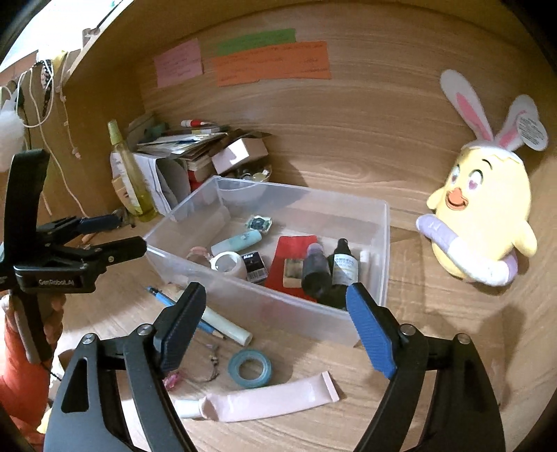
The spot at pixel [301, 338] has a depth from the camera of 199 mm.
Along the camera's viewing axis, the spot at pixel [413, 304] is 204 mm out.
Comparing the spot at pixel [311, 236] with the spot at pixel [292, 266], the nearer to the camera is the spot at pixel [292, 266].
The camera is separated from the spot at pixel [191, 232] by 295 mm.
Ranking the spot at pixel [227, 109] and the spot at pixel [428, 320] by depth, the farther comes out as the spot at pixel [227, 109].
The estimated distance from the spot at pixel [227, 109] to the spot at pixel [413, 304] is 434 mm.
